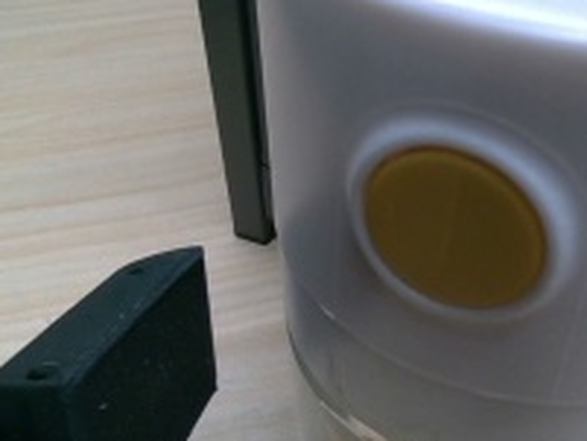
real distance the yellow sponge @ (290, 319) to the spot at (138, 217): no yellow sponge visible
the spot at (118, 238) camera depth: 21.0 cm
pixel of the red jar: no red jar in this image
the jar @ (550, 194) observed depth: 3.9 cm
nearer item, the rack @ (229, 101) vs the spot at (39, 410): can't see any rack
